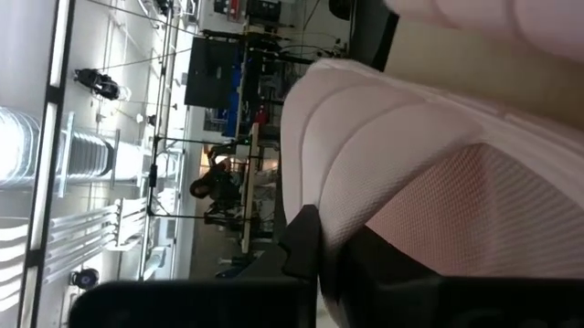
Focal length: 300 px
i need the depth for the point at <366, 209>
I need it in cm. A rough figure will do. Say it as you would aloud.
eight centimetres
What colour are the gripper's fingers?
Black.
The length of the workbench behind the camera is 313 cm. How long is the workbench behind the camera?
The workbench behind the camera is 313 cm long.
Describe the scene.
The view is turned on its side and shows a cluttered indoor workspace with metal frames, cables, ducts and bright lights. In the foreground, pale pink padded fabric with a mesh section is next to the dark gripper. More pale pink material is visible in the upper right corner.
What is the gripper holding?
It is gripping a piece of pale pink fabric with a mesh section.
